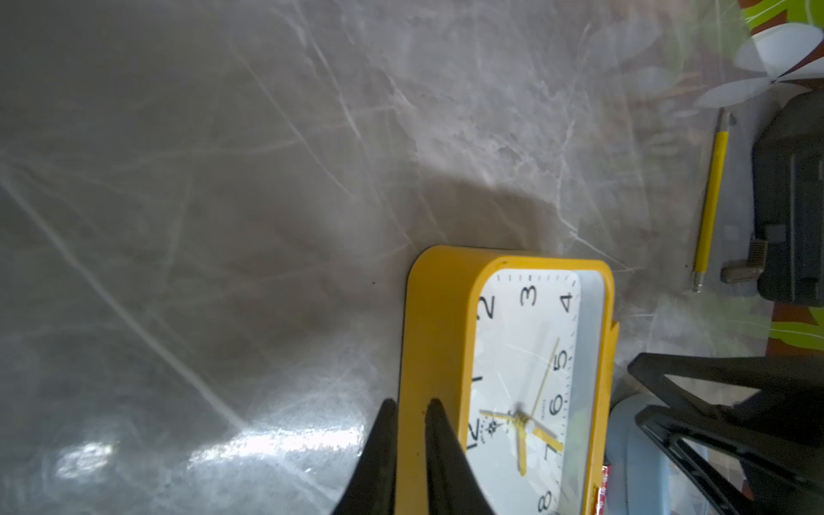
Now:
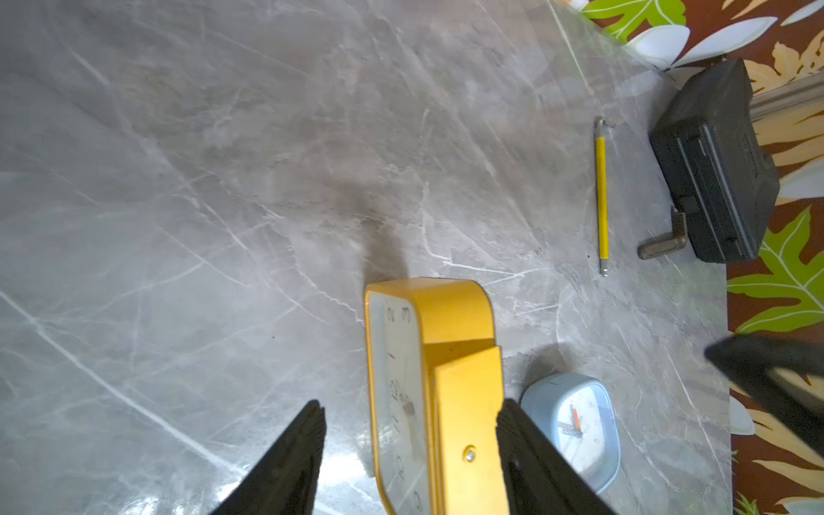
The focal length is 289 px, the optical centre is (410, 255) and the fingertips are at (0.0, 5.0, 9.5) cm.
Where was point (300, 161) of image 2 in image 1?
[447, 31]
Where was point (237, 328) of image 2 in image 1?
[329, 257]
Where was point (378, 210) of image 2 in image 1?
[520, 139]
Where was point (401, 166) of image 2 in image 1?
[552, 88]
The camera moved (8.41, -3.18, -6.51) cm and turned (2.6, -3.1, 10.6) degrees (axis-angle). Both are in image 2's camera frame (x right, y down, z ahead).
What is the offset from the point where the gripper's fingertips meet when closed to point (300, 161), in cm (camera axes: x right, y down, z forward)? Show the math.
In image 1: (447, 31)
Lens distortion: small
Corrected for the turn = (447, 31) rotated by (-2.6, 3.1, -10.6) degrees = (422, 46)
Parallax in x = 422 − 300 = 122 px
Pixels from centre = 422 − 410 = 12 px
Depth = (focal length × move right − pixels from centre × move ahead) ÷ parallax = (289 × 8.41 − 12 × (-6.51)) ÷ 122 = (2430.49 − (-78.12)) ÷ 122 = 2508.61 ÷ 122 = 20.6 cm
Right of the camera ≈ -7.8 cm
Down from the camera ≈ -6.2 cm
Offset = (right, down, depth) − fingertips = (-7.8, -6.2, 20.6) − (0.0, 5.0, 9.5) = (-7.8, -11.2, 11.1) cm
Is that point where the fingertips would close? no
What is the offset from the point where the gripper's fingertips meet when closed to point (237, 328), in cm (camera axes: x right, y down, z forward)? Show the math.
In image 1: (329, 257)
Lens distortion: small
Corrected for the turn = (329, 257) rotated by (-2.6, 3.1, -10.6) degrees = (348, 283)
Parallax in x = 348 − 237 = 111 px
Pixels from centre = 348 − 410 = -62 px
Depth = (focal length × move right − pixels from centre × move ahead) ÷ parallax = (289 × 8.41 − (-62) × (-6.51)) ÷ 111 = (2430.49 − 403.62) ÷ 111 = 2026.87 ÷ 111 = 18.3 cm
Right of the camera ≈ -10.9 cm
Down from the camera ≈ 4.4 cm
Offset = (right, down, depth) − fingertips = (-10.9, 4.4, 18.3) − (0.0, 5.0, 9.5) = (-10.9, -0.6, 8.8) cm
Is that point where the fingertips would close? no
